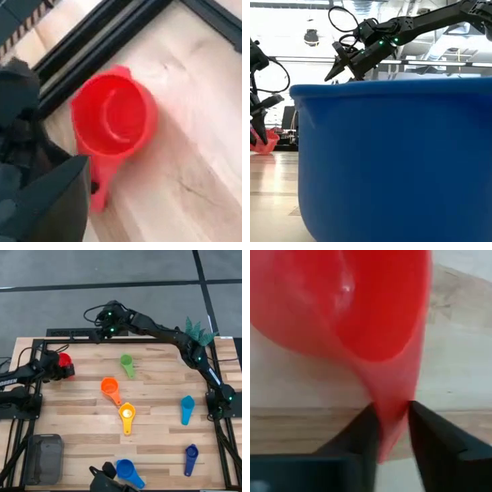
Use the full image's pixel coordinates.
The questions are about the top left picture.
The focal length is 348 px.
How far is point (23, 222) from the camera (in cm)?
6.4
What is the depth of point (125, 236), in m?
0.321
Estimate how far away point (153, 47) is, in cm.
40.4
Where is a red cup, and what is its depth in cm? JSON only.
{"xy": [110, 115], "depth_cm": 36.2}
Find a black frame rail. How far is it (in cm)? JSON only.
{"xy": [221, 13], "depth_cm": 35.8}
